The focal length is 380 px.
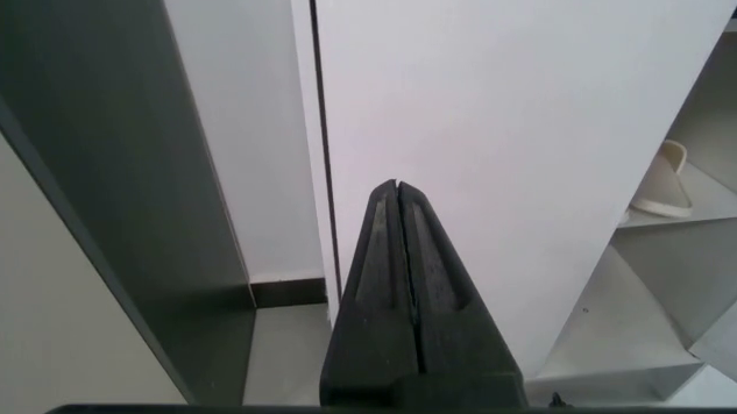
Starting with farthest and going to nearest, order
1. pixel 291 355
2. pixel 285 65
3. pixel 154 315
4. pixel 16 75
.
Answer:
pixel 291 355 → pixel 285 65 → pixel 154 315 → pixel 16 75

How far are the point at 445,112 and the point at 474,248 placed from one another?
0.323 ft

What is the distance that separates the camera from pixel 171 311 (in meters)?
0.301

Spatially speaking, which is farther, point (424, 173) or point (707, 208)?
point (707, 208)

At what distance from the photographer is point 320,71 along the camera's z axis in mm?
153

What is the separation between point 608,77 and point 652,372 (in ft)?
1.205

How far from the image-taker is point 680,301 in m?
0.400

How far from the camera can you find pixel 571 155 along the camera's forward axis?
0.199 m

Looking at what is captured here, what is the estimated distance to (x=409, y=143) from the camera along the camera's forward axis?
0.595ft

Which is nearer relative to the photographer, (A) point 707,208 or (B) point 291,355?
(A) point 707,208

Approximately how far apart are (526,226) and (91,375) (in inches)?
13.34

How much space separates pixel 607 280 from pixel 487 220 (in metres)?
0.337

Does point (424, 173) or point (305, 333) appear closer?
point (424, 173)

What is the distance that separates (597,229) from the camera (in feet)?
0.794

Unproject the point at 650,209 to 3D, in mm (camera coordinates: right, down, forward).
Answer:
(236, 2, 317)

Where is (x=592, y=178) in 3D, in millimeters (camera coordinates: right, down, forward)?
(125, -16, 213)

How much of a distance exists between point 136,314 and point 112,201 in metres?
0.080

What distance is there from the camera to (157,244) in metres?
0.287

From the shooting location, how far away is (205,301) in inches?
14.68

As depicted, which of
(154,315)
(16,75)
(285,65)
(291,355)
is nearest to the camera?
(16,75)

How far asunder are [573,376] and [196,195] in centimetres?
41.6

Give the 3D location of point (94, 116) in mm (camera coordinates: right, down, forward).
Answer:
(-160, -53, 221)

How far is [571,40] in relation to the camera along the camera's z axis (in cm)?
16.0
